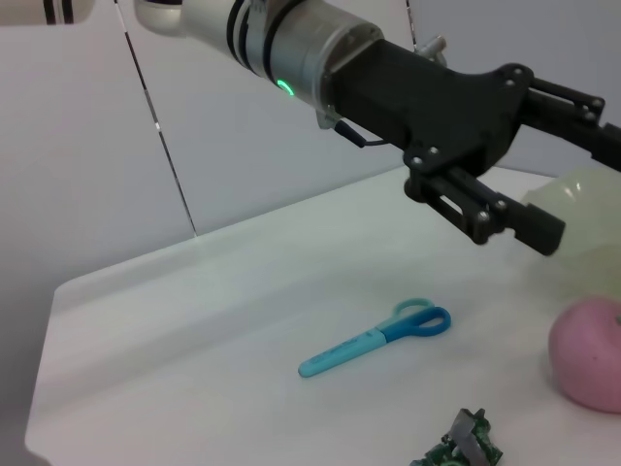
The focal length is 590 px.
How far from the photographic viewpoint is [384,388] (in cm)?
38.9

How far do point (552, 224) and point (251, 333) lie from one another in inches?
12.11

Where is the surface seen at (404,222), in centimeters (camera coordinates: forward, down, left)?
(68.7, -1.4, -10.2)

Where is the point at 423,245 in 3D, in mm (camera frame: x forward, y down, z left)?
(607, 11, -110)

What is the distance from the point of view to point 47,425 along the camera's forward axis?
1.497ft

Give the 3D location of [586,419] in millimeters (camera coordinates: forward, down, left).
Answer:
(319, 100, -145)

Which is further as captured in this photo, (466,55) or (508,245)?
(466,55)

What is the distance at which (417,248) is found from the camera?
1.986ft

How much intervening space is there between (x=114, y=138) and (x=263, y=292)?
13.91 inches

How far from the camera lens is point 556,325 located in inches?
13.38

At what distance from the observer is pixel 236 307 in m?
0.578

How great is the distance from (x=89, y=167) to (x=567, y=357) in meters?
0.668

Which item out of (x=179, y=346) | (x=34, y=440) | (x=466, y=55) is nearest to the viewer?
(x=34, y=440)

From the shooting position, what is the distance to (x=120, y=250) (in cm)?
83.8

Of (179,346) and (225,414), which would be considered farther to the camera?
(179,346)

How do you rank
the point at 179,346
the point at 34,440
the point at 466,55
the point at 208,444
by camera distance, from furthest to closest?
the point at 466,55 > the point at 179,346 > the point at 34,440 > the point at 208,444

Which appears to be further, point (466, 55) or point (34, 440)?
point (466, 55)

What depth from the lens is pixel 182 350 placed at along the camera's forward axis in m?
0.517

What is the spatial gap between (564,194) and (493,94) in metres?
0.243

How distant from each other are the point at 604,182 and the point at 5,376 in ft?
2.611

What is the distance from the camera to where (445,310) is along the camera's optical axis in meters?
0.454

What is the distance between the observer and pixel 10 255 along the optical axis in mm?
794

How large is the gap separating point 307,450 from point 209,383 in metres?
0.128
